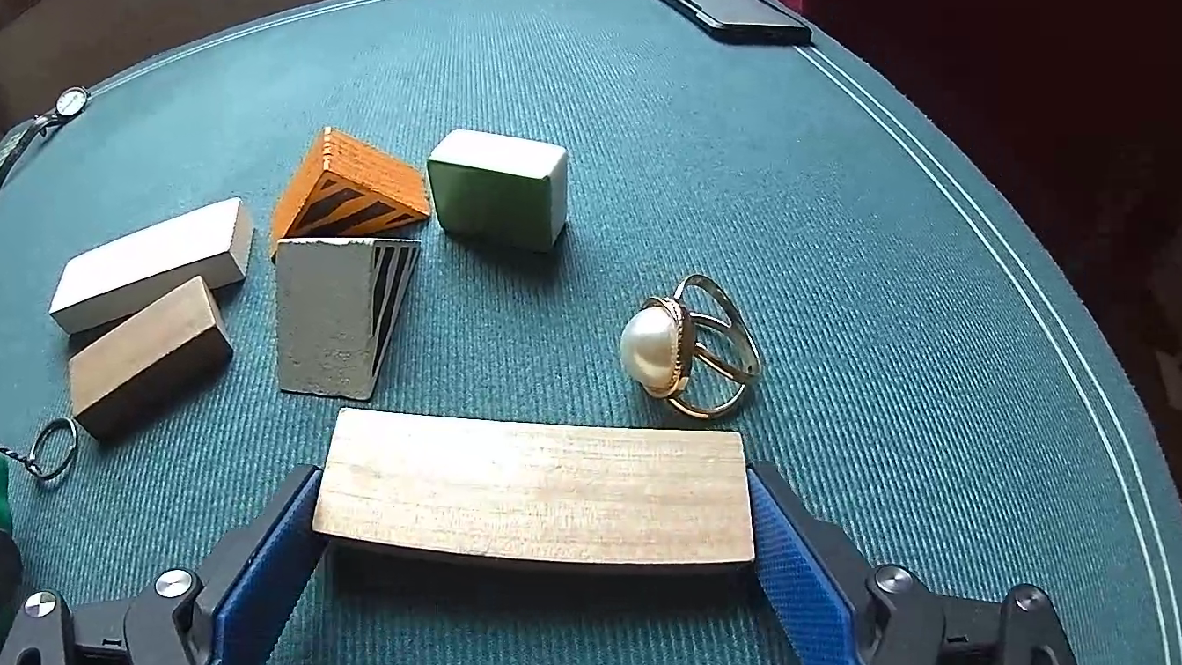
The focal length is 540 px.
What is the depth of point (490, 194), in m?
0.159
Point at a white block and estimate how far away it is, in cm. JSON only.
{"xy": [105, 284], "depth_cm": 15.2}
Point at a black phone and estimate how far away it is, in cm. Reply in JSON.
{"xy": [726, 10], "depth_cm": 30.1}
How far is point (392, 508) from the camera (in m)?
0.102
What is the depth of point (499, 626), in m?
0.102
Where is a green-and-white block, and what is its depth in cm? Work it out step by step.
Pixel: (501, 188)
Opposite edges: (488, 239), (506, 136)
Size in the image = sqrt((506 - 488)^2 + (239 - 136)^2) = 105 px
Physical size ≈ 3.3 cm
Depth = focal length * physical size / size in the image = 540 * 3.3 / 105 = 17.0 cm
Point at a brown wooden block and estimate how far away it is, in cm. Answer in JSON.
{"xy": [173, 339], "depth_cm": 13.7}
